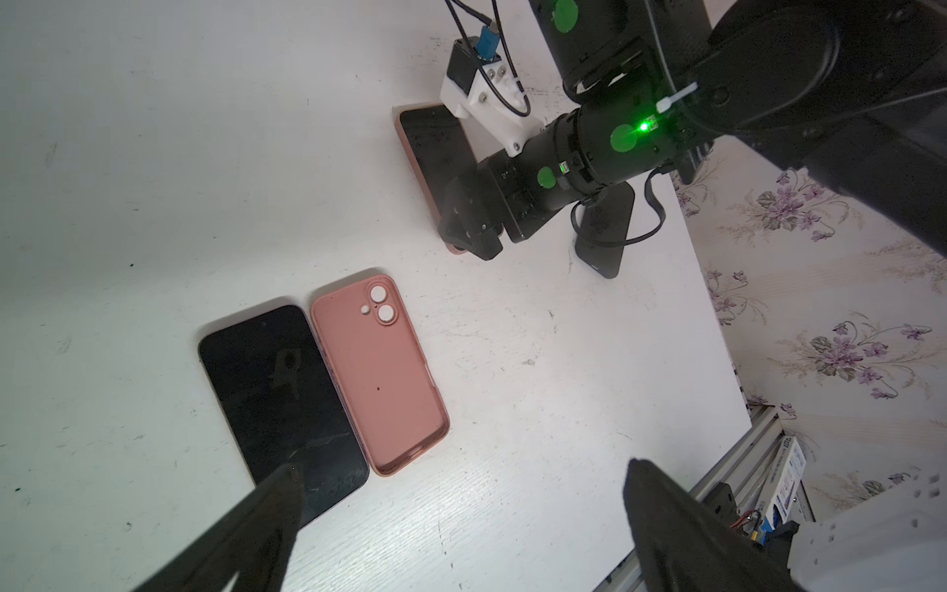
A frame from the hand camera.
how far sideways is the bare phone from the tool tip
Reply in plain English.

14.0 centimeters left to line up with the bare phone.

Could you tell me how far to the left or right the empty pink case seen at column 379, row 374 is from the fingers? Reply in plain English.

It's 7.7 centimeters left.

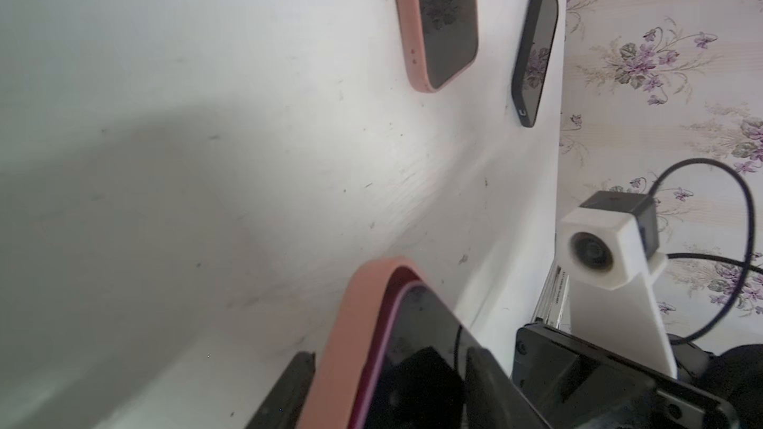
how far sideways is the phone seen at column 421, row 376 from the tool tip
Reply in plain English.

0.6 centimeters right to line up with the phone seen at column 421, row 376.

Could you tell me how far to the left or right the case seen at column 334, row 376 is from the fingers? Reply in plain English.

It's 1.2 centimeters left.

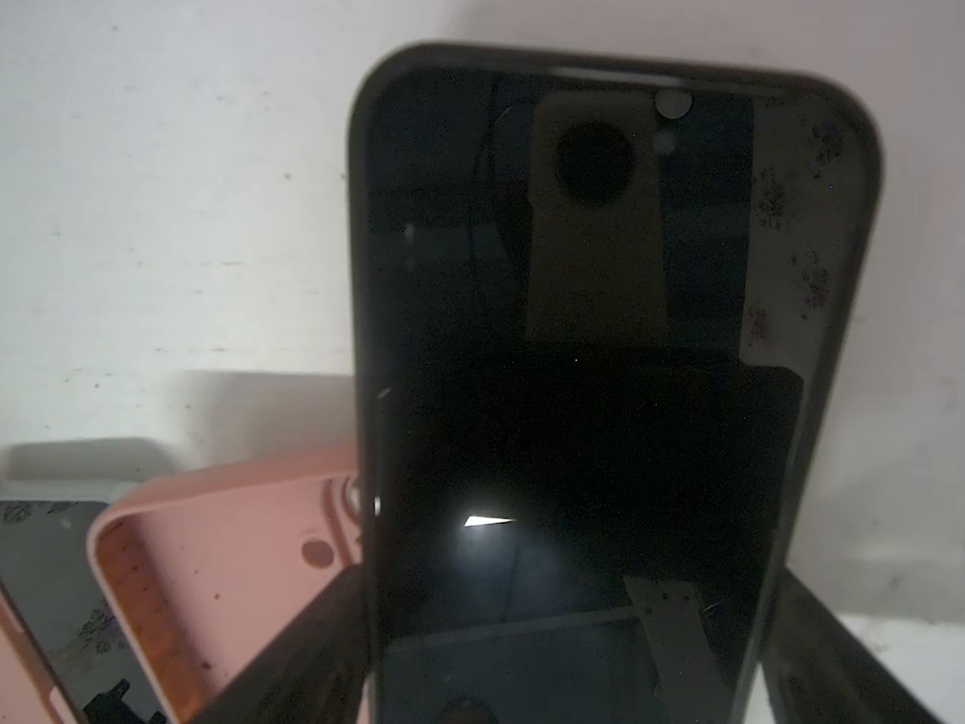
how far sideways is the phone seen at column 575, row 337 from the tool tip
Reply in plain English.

0.3 centimeters right to line up with the phone seen at column 575, row 337.

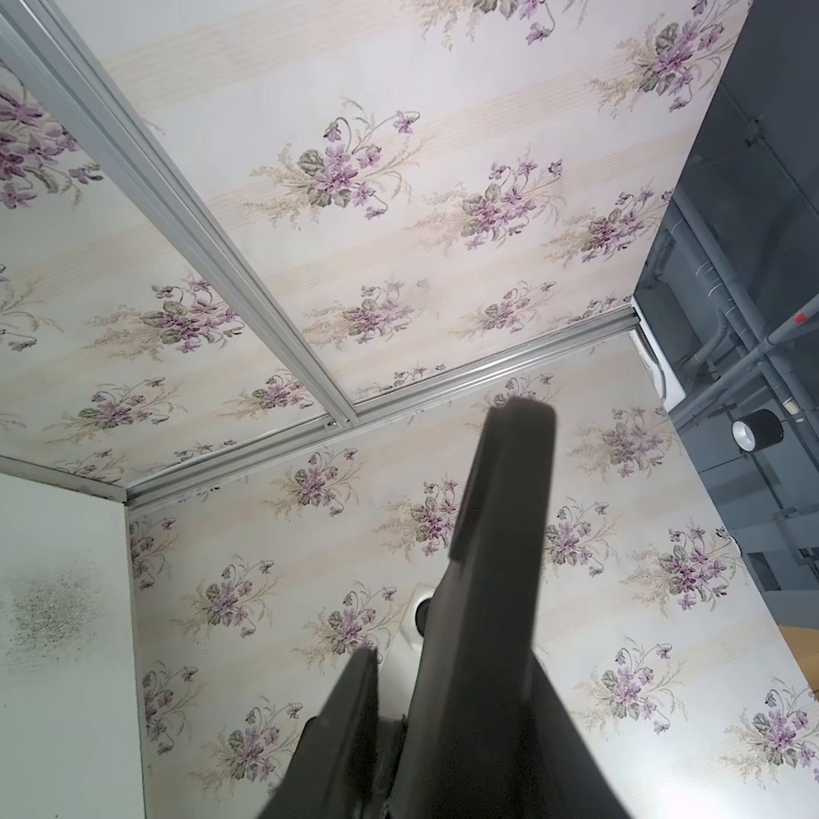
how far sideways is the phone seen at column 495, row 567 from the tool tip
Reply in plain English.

0.8 centimeters right to line up with the phone seen at column 495, row 567.

